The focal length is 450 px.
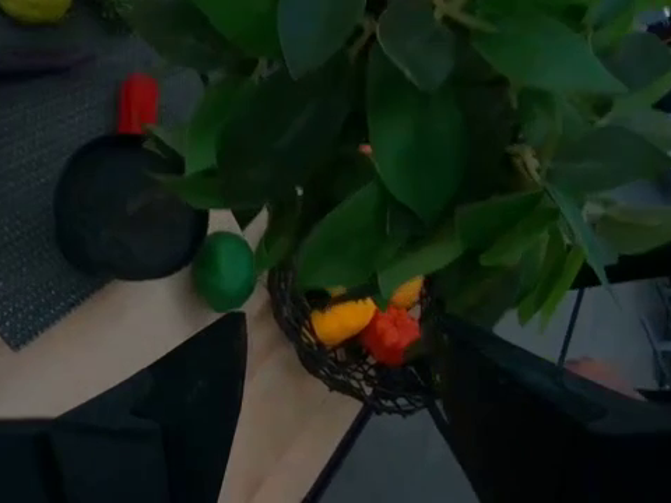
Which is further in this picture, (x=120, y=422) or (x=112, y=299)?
(x=112, y=299)

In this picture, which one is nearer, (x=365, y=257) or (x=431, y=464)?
(x=365, y=257)

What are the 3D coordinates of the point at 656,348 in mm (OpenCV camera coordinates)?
(3232, 984, 4782)

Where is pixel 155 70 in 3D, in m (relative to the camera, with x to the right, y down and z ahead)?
(-0.201, -0.203, 0.491)

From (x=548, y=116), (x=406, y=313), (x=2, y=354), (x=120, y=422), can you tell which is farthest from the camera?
(x=406, y=313)

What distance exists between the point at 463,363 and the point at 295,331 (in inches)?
17.88

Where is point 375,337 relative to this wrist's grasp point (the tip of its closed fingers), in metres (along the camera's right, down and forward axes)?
(0.049, 0.091, 0.478)

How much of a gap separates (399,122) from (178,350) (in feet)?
0.23

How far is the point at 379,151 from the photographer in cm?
10.6

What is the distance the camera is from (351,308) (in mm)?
550

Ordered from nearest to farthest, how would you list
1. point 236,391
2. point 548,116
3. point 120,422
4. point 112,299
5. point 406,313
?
point 120,422, point 236,391, point 548,116, point 112,299, point 406,313

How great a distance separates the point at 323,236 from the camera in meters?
0.12

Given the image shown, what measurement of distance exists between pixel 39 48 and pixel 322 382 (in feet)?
1.50

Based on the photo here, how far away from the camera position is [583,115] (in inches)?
4.62

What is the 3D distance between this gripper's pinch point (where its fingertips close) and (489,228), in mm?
48

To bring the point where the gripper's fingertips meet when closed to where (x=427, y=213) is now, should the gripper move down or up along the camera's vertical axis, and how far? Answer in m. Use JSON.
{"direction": "up", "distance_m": 0.030}

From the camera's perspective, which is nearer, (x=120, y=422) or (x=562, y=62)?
(x=120, y=422)

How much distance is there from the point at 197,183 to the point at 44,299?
325mm

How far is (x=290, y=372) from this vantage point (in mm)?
538

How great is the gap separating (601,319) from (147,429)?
4427 mm

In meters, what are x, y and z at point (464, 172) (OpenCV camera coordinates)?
(0.032, -0.020, 0.115)

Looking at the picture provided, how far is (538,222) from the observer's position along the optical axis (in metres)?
0.12

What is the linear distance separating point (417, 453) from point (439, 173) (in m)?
2.07

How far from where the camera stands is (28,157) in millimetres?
380

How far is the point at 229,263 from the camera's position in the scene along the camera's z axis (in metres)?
0.45

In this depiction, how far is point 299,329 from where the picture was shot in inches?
20.90

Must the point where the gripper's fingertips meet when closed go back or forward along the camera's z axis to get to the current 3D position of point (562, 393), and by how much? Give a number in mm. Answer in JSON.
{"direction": "back", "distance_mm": 41}
